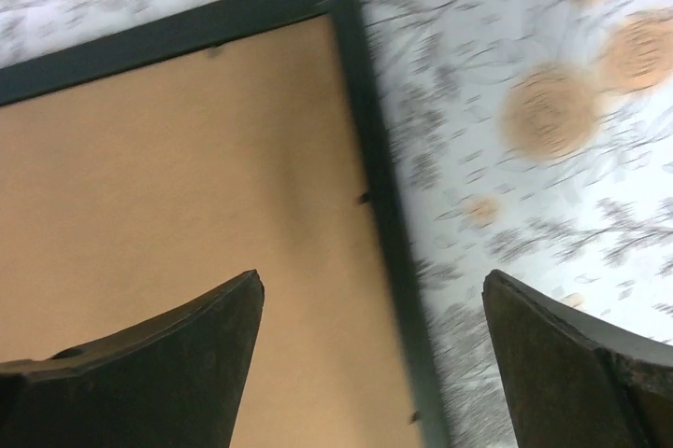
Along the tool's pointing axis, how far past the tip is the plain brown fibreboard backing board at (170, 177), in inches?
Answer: Around 3.2 inches.
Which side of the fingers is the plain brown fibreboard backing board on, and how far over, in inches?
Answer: 4.4 inches left.
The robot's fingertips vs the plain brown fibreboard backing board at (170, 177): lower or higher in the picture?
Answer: Lower.
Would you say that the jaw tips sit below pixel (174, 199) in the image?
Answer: Yes.
